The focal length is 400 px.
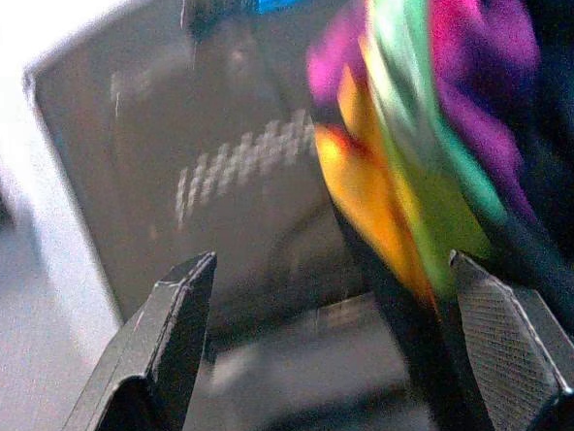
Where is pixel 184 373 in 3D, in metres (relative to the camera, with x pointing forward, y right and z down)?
(0.082, -0.022, 0.033)

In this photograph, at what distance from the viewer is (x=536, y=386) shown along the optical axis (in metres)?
0.067

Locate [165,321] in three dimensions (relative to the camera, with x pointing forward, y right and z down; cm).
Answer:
(7.6, -2.4, 2.1)

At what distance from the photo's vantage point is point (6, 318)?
1.335ft

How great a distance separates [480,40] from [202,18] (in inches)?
10.89

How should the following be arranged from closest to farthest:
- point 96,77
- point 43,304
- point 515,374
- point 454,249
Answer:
point 515,374
point 454,249
point 96,77
point 43,304

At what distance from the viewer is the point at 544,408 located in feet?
0.213

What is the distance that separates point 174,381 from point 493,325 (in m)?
0.067

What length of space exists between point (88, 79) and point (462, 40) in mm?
319

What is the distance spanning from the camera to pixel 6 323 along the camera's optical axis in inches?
15.94

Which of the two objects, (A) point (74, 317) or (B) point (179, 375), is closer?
(B) point (179, 375)

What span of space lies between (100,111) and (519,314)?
33.5 cm

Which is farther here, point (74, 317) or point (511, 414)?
point (74, 317)

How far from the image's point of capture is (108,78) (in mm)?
316

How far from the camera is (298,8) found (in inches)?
12.05

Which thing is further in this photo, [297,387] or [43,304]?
[43,304]

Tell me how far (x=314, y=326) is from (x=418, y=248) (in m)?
0.243

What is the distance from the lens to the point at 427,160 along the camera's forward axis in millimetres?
87

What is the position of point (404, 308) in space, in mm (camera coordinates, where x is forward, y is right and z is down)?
(121, 36, 29)

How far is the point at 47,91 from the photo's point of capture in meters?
0.326

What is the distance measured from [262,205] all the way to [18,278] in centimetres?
30.6

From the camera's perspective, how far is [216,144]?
1.091 feet

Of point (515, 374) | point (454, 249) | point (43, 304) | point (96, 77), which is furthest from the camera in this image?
point (43, 304)
